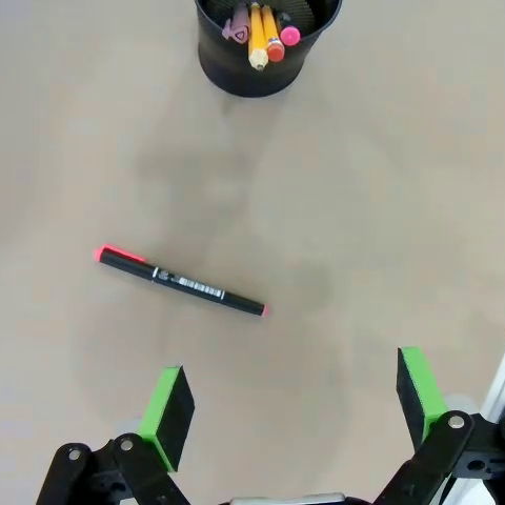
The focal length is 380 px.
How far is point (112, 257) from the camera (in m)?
0.260
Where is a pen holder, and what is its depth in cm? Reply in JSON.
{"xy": [223, 58], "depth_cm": 20.5}
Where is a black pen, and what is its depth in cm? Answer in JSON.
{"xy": [108, 255], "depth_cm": 26.0}
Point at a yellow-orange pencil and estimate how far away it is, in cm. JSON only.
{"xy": [258, 57], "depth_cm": 13.9}
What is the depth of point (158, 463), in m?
0.087
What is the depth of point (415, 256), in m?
0.308
